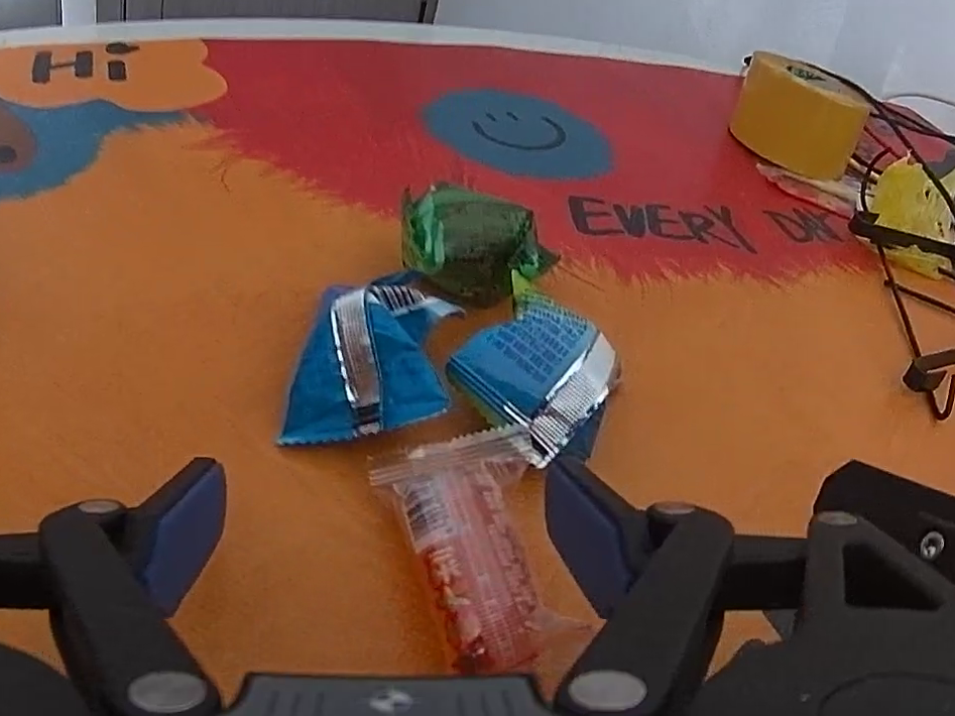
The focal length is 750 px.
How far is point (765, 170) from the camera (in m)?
0.372
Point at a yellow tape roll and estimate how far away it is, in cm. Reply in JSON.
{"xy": [799, 117], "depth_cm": 36.4}
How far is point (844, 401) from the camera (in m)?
0.238
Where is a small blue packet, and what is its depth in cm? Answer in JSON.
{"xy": [367, 376], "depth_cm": 18.4}
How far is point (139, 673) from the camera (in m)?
0.062
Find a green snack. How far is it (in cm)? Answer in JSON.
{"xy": [468, 240], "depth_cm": 22.1}
